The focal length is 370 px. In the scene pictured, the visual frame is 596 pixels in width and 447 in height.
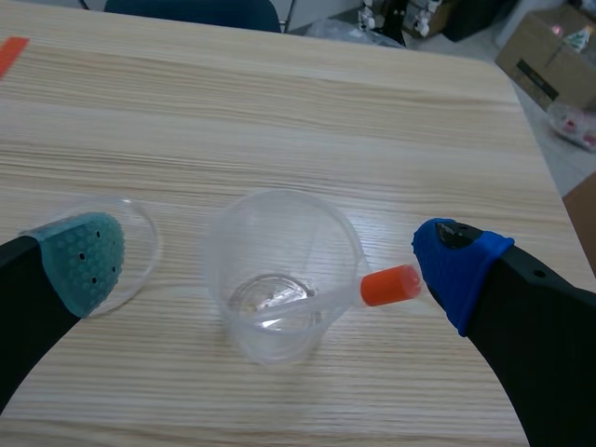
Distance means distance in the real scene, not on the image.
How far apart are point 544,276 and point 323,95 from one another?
1.107 ft

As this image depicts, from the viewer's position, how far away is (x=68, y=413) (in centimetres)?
20.7

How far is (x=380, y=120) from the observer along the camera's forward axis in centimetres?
37.1

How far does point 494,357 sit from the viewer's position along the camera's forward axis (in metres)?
0.09

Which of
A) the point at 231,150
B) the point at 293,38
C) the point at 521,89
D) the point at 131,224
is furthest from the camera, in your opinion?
the point at 521,89

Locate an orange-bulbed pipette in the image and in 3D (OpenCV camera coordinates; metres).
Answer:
[386,285], at (0.032, 0.025, 0.142)

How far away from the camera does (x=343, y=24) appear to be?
62.90 inches

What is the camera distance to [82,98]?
0.34m

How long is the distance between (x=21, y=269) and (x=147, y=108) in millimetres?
299

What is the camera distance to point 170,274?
0.26 metres

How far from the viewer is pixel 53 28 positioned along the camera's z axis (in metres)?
0.38

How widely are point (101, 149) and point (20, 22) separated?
20.6 cm

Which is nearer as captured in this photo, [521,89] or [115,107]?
[115,107]

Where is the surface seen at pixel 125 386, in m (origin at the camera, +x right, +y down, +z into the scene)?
(-0.108, 0.100, 0.218)

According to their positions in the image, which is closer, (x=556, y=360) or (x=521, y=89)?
(x=556, y=360)

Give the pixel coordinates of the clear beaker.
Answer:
(279, 279)

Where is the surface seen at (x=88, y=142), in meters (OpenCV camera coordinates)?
(-0.185, -0.067, 0.310)

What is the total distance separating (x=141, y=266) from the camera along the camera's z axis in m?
0.26

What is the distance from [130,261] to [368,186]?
20.0 cm
